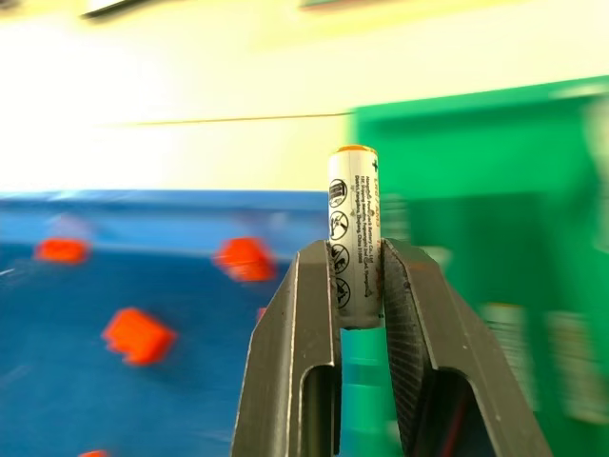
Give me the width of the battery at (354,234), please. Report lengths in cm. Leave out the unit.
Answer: 1.3
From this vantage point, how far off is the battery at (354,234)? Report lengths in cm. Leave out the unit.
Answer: 9.4
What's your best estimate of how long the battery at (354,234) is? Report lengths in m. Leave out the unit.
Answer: 0.047
